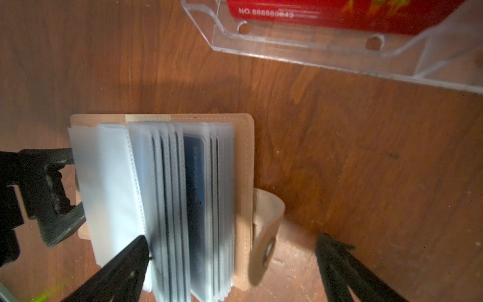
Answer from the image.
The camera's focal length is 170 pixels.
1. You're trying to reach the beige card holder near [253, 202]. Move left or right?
Right.
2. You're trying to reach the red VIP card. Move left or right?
Right.
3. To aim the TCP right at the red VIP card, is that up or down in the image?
Up.
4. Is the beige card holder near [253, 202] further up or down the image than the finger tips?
Up.
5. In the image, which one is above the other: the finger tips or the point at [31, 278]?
The finger tips.
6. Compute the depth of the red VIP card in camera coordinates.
0.063 meters.
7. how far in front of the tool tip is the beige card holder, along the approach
0.013 meters.
